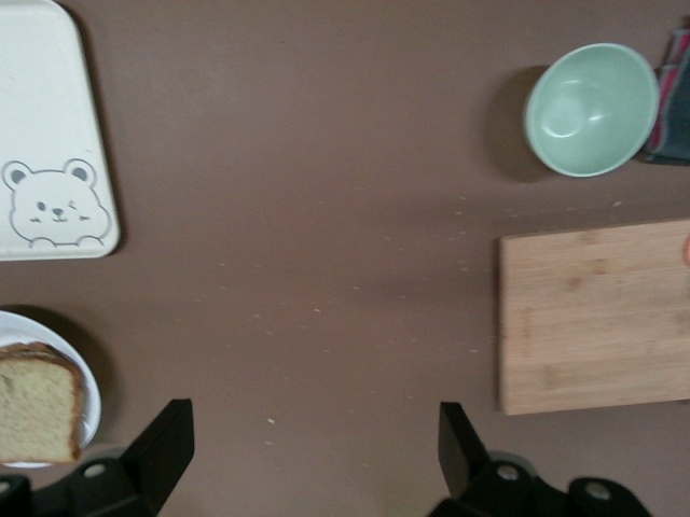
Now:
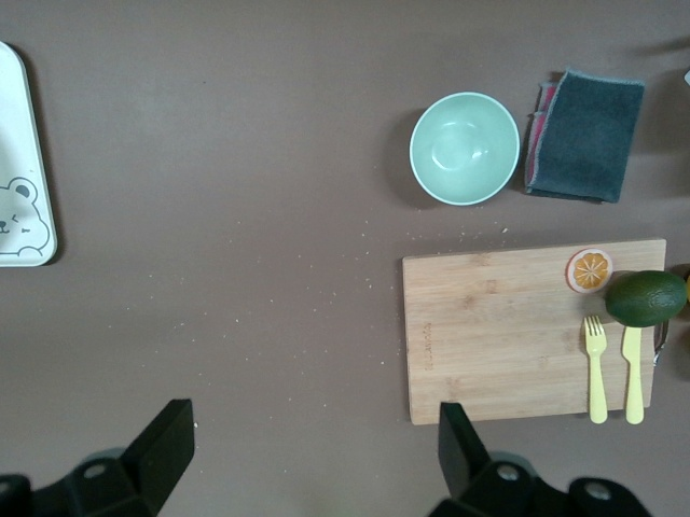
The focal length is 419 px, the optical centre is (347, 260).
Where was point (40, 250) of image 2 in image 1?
[101, 239]
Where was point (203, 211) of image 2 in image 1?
[280, 191]
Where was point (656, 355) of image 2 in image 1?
out of view
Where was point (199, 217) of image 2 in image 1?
[277, 197]
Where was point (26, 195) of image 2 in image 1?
[84, 178]
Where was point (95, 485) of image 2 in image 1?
on the gripper
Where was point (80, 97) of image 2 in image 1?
[141, 64]
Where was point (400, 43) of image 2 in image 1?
out of view
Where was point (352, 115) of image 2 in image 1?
[451, 77]
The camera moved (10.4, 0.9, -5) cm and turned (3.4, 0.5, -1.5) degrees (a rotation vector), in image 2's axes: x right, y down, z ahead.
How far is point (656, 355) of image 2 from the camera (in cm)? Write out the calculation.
Match in image 1: out of view, so can't triangulate
Depth by eye ≈ 55.7 cm
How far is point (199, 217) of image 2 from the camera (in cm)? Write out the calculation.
Match in image 1: (277, 197)
Lens distortion: small
With the camera's turn undone = (277, 197) rotated by (-3.4, -0.5, 1.5) degrees = (275, 220)
Shift in x = 275 - 199 = 76 px
Pixels from centre = 275 - 347 = -72 px
Depth = (focal length * move right - pixels from centre * move ahead) / shift = (419 * 10.4 - (-72) * (-5)) / 76 = (4357.6 - 360) / 76 = 3997.6 / 76 = 52.6 cm
